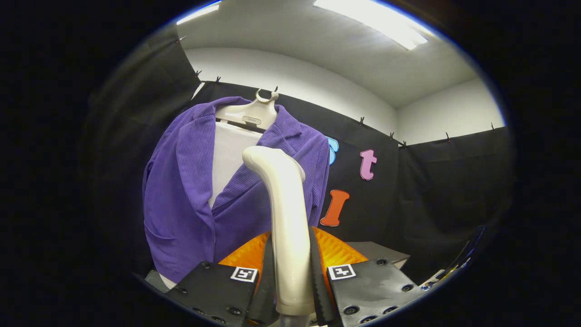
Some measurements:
(1) What's the range from the camera to the spot at (292, 87)? Answer in a sentence.
Solution: Measured from the camera, the spot at (292, 87) is 1762 mm away.
(2) What is the distance between the camera and the purple corduroy jacket located at (181, 191)? Answer in a sentence.
Solution: The z-distance from the camera to the purple corduroy jacket located at (181, 191) is 230 mm.
(3) Which is at less depth: the spot at (371, 99) or the spot at (232, 129)? Answer in a sentence.
Solution: Between the spot at (371, 99) and the spot at (232, 129), the lens is nearest to the spot at (232, 129).
(4) Estimate the distance between the camera and the cream garment steamer. Answer in a sentence.
Solution: Relative to the camera, the cream garment steamer sits at a depth of 121 mm.
